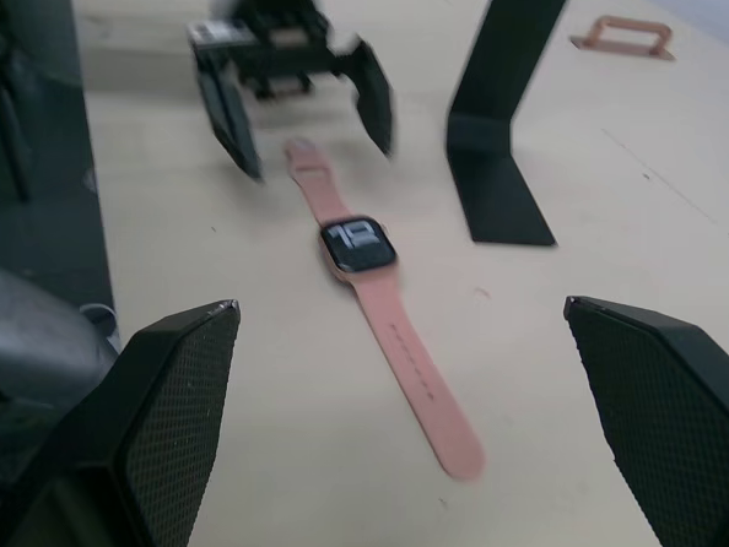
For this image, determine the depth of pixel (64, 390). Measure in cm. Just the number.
40.8
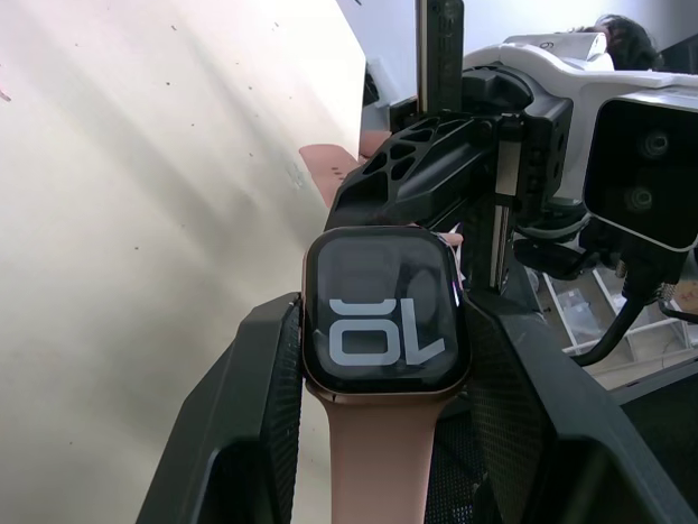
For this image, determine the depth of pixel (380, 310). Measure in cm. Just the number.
9.2
